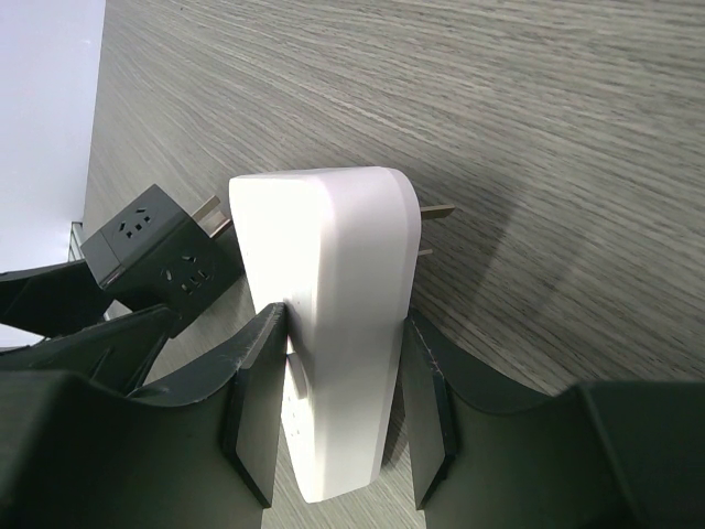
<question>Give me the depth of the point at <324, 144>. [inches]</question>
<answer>8.4 inches, roughly.</answer>
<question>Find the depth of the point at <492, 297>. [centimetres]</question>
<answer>Somewhere near 14.6 centimetres.</answer>
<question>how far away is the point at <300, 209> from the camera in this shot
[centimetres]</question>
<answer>It's 11.6 centimetres away.</answer>
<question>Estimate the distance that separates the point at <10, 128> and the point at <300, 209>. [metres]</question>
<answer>Approximately 0.666 metres.</answer>
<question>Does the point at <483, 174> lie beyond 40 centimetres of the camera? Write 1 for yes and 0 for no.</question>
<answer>0</answer>
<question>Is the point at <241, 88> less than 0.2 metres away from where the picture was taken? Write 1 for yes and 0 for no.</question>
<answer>0</answer>
